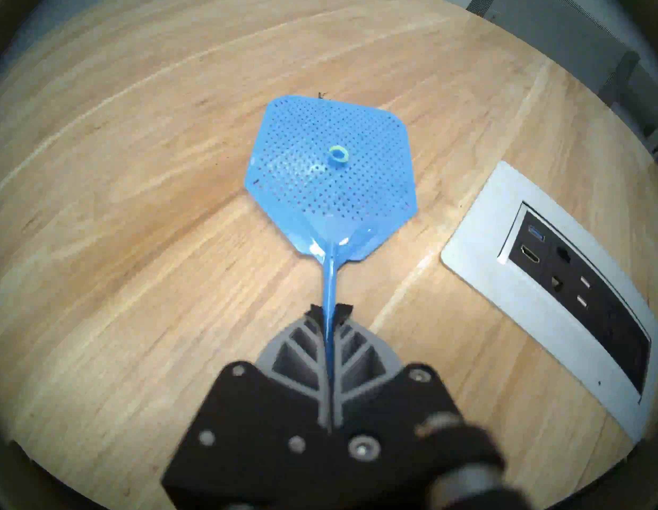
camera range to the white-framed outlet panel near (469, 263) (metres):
0.146
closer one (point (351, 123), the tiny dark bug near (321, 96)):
point (351, 123)
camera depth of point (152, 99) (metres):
0.174
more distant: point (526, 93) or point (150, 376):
point (526, 93)
